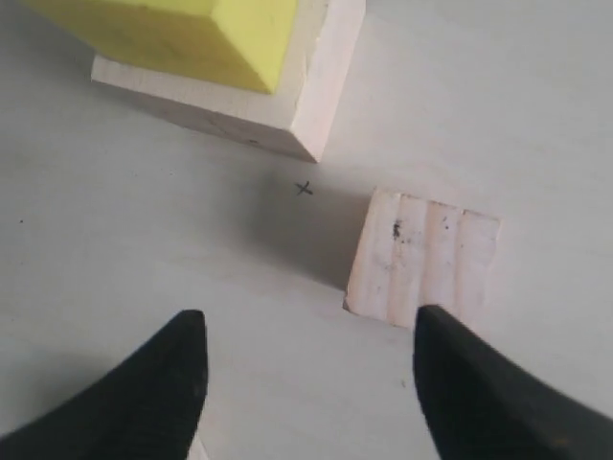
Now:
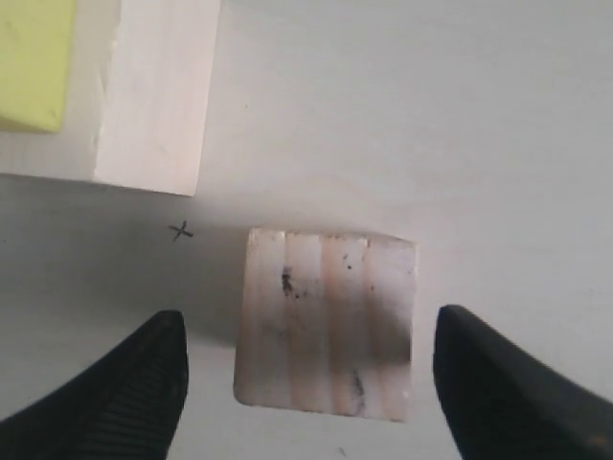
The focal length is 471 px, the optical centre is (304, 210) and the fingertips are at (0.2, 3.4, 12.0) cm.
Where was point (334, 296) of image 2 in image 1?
[431, 247]
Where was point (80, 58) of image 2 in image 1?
[295, 47]
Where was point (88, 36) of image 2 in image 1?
[302, 32]
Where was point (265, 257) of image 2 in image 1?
[383, 209]
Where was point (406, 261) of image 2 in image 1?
[491, 230]
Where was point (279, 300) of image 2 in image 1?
[389, 242]
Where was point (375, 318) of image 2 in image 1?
[461, 268]
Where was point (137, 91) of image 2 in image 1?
[318, 75]
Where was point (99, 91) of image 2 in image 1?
[303, 71]
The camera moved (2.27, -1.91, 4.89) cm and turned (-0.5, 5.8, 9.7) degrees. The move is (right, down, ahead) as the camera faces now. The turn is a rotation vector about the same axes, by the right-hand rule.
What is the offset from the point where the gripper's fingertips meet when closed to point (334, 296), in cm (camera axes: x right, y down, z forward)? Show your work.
Same point in image 1: (431, 247)
Lens distortion: small
Corrected for the turn = (431, 247) rotated by (0.5, -5.8, -9.7) degrees = (385, 225)
Disparity in y = 225 - 296 = -71 px
Pixels from centre = 225 - 210 = 15 px
Depth = (focal length · move down - pixels from centre · move ahead) / disparity = (471 · (-1.91) - 15 · 4.89) / (-71) = (-899.61 - 73.35) / (-71) = -972.96 / (-71) = 13.7 cm
Right of the camera = (x - centre x) · depth / focal length = (334 - 304) · 13.7 / 471 = 0.9 cm
Down from the camera = (y - centre y) · depth / focal length = (296 - 210) · 13.7 / 471 = 2.5 cm
Offset = (right, down, depth) - fingertips = (0.9, 2.5, 13.7) - (0.2, 3.4, 12.0) = (0.7, -0.9, 1.7) cm
Between the fingers? no
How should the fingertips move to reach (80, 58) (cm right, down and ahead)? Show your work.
Same point in image 1: (295, 47)
Lens distortion: small
Corrected for the turn = (295, 47) rotated by (0.5, -5.8, -9.7) degrees = (219, 49)
Disparity in x = 219 - 80 = 139 px
Pixels from centre = 219 - 304 = -85 px
Depth = (focal length · move right - pixels from centre · move ahead) / disparity = (471 · 2.27 - (-85) · 4.89) / 139 = (1069.17 - (-415.65)) / 139 = 1484.82 / 139 = 10.7 cm
Right of the camera = (x - centre x) · depth / focal length = (80 - 304) · 10.7 / 471 = -5.1 cm
Down from the camera = (y - centre y) · depth / focal length = (58 - 210) · 10.7 / 471 = -3.5 cm
Offset = (right, down, depth) - fingertips = (-5.1, -3.5, 10.7) - (0.2, 3.4, 12.0) = (-5.3, -6.9, -1.3) cm
Between the fingers? no
